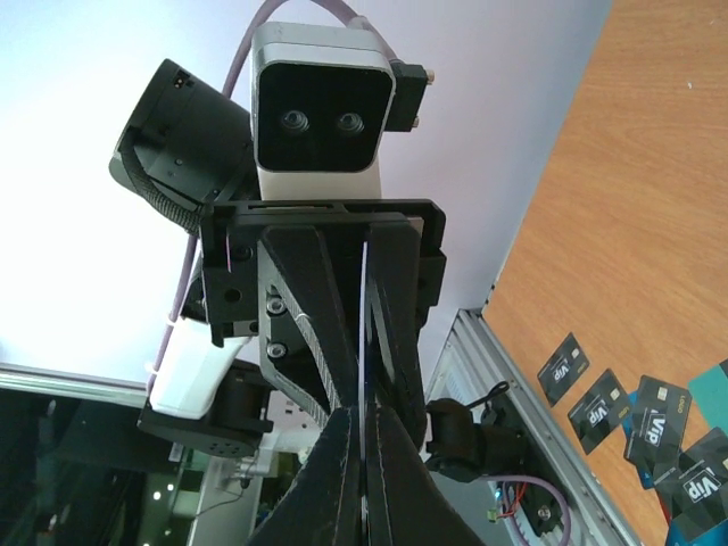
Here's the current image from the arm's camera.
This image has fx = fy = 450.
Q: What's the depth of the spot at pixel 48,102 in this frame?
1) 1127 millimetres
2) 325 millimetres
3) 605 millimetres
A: 3
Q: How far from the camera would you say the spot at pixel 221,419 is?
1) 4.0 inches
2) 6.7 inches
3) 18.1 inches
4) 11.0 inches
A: 3
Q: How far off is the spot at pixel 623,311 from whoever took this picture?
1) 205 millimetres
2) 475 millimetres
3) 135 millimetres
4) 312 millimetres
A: 2
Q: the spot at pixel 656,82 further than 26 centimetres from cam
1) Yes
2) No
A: 1
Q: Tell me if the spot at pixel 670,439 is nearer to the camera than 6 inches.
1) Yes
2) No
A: 2
